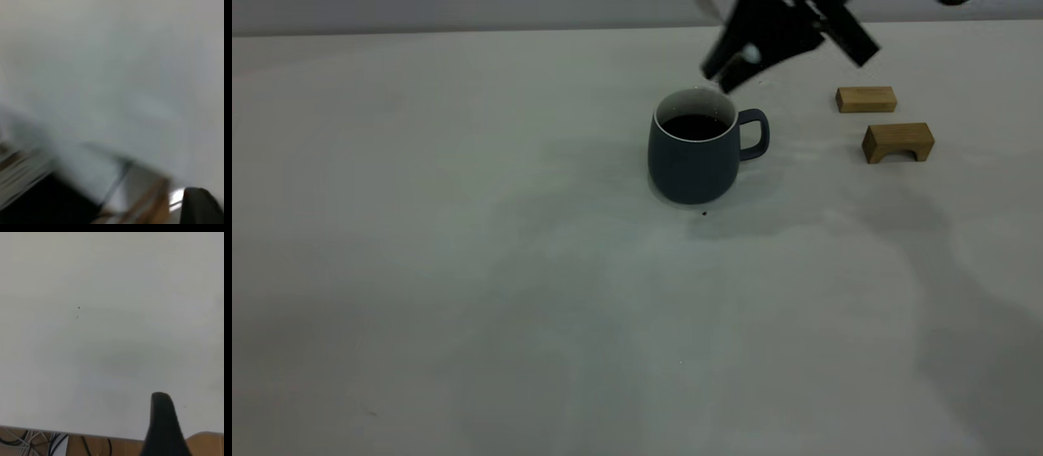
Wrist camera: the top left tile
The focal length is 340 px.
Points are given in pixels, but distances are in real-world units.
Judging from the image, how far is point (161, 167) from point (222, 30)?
Roughly 20.4cm.

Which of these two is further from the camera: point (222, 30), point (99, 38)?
Point (99, 38).

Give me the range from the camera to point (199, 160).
Roughly 39.2cm.

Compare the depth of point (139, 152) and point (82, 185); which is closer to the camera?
Point (139, 152).

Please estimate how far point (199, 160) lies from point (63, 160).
Roughly 29.3cm.

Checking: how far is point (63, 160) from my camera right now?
Roughly 61.4cm.

